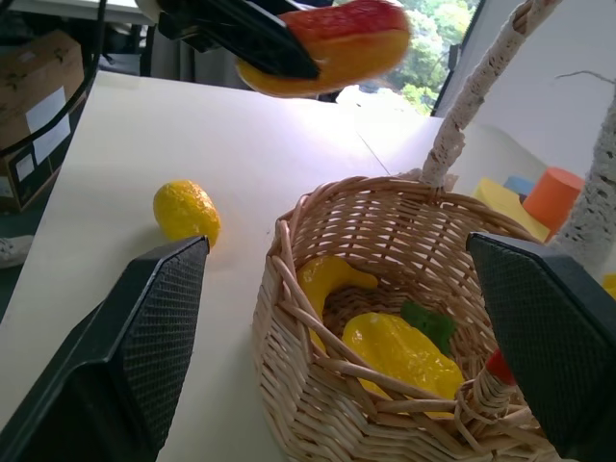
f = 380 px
Operator: How much distance separates the camera from the cardboard box seen at x=35, y=90?
Robot: 0.876 m
Operator: How much distance separates the camera from pixel x=240, y=40?
Robot: 0.196 m
Operator: How much distance separates the camera from pixel x=364, y=423?
Robot: 0.154 m
Operator: How much distance separates the camera from pixel x=411, y=271?
Robot: 0.319 m
Operator: How much distance separates the camera from pixel x=446, y=148?
Robot: 0.266 m
Operator: How much distance separates the camera from pixel x=286, y=387?
Robot: 0.192 m
Operator: How far is the cardboard box seen at x=35, y=90 to pixel x=446, y=148?
Robot: 0.984 m
